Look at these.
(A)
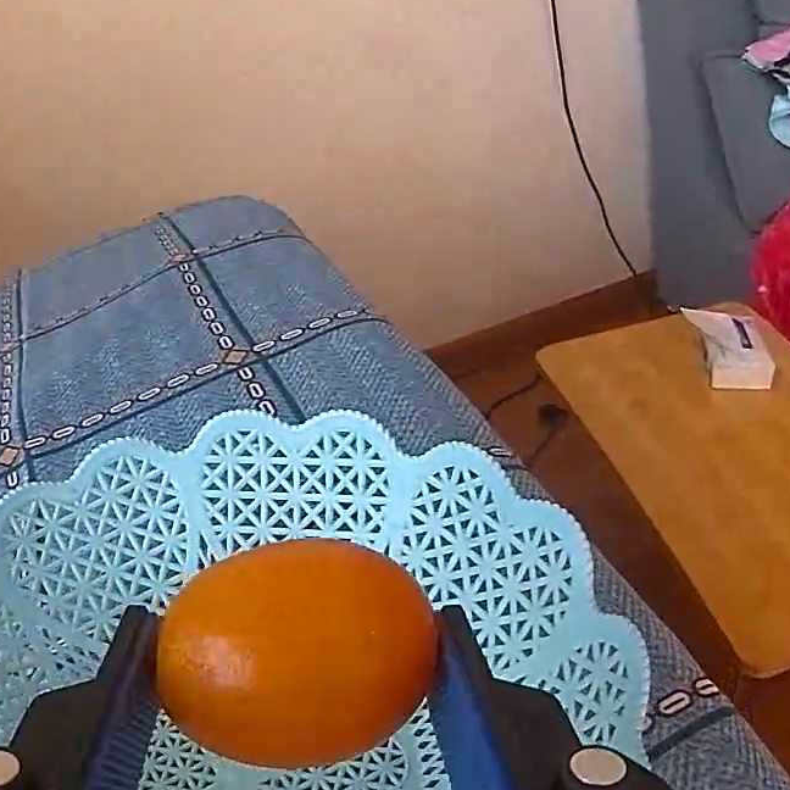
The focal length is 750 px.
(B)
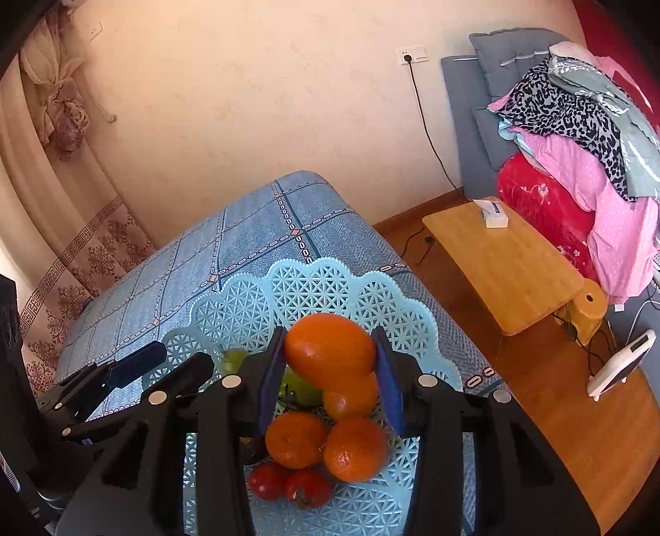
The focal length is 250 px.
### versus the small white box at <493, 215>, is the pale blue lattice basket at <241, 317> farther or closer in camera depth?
closer

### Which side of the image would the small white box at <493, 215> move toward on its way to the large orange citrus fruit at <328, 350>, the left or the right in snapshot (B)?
left

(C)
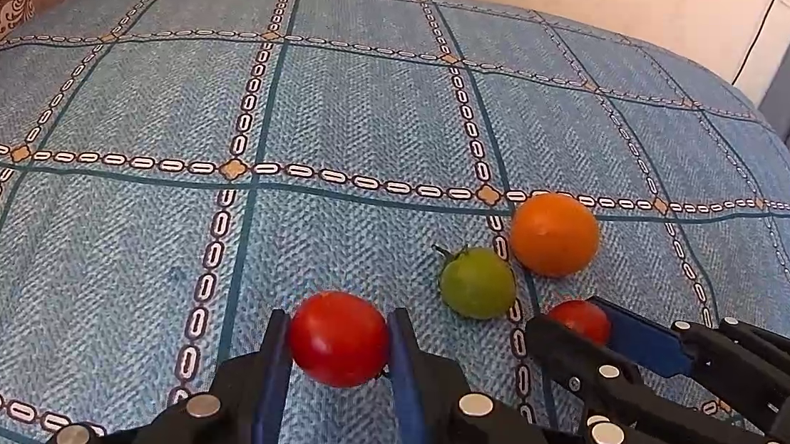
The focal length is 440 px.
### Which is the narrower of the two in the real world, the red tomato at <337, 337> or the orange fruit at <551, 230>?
the red tomato

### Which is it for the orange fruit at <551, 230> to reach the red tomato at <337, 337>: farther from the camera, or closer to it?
closer

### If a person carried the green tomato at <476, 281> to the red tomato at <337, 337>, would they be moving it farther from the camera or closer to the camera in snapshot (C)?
closer

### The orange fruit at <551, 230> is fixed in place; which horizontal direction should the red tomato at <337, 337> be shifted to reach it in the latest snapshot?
right

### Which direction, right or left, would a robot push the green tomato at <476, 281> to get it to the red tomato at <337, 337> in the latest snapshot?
left

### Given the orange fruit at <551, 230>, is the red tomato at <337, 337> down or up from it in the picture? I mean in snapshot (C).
down

